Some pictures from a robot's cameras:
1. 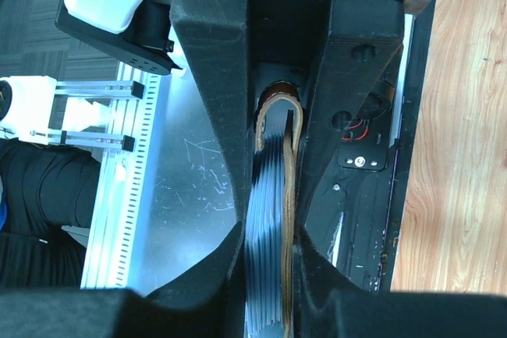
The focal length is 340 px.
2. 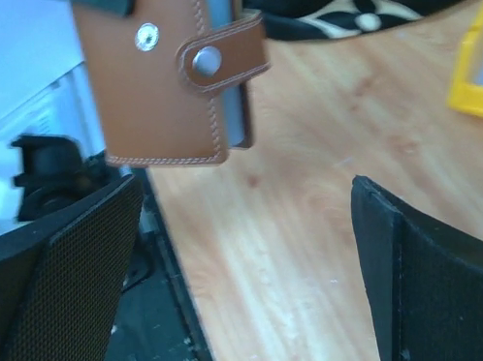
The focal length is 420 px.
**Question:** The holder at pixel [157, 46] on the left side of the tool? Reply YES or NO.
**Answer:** YES.

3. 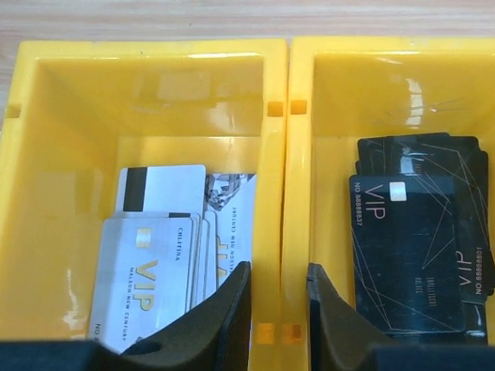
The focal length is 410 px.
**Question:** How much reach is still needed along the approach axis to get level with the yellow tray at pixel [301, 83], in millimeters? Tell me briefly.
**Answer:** About 69 millimetres along the axis.

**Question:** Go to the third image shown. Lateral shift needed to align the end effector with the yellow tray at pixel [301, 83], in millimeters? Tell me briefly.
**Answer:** Approximately 7 millimetres to the right.

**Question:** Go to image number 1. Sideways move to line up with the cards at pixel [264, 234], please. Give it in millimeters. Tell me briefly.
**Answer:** 2 millimetres to the left, more or less.

